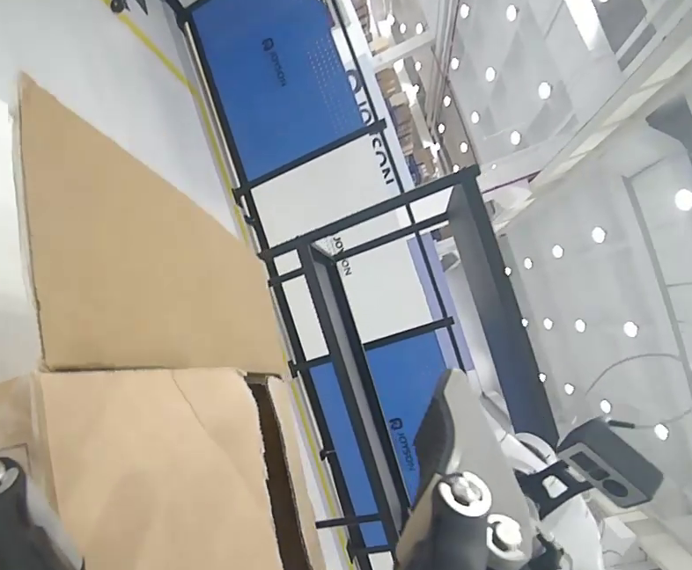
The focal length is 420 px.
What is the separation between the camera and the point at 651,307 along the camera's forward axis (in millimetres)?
5254

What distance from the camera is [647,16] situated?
14.102ft

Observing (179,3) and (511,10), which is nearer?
(179,3)

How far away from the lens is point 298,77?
3.219 metres

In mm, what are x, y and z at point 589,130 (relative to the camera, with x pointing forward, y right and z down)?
(4812, 2272, -1441)

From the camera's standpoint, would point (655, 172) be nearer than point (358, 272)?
No

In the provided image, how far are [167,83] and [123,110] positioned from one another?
812 mm

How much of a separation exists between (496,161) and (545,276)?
1.497 meters

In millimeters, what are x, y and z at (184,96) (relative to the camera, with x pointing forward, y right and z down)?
(2870, -1076, -1287)

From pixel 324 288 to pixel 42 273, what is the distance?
86.1 centimetres

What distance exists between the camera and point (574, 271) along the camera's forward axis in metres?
5.694

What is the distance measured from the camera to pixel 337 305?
1154 millimetres

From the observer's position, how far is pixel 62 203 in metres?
0.150

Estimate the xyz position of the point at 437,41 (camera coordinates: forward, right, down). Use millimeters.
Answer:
(5134, 918, -2540)

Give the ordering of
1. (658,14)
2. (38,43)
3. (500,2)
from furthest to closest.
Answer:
(500,2) > (658,14) > (38,43)

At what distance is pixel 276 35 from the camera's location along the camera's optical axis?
325.1 cm

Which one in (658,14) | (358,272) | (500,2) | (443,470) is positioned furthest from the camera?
(500,2)

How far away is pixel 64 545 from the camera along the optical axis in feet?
0.210

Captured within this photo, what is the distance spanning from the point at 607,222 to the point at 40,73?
562.6cm

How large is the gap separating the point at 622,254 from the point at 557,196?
0.939 metres

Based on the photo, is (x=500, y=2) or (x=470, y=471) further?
(x=500, y=2)

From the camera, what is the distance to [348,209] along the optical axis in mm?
3155

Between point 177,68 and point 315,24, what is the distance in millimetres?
1012
